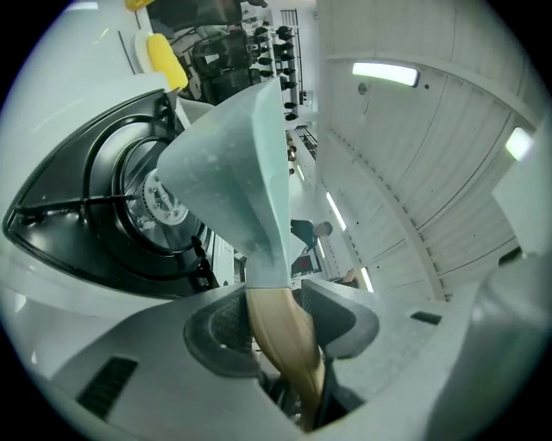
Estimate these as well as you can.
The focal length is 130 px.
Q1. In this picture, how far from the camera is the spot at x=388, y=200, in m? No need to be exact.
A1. 1.73m

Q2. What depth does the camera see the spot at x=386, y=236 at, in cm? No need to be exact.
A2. 199cm

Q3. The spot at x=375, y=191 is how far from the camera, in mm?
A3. 2057mm

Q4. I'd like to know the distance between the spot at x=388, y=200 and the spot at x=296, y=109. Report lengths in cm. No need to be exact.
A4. 249cm

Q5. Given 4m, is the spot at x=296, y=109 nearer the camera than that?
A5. yep

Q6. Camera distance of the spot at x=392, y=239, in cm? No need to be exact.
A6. 185cm

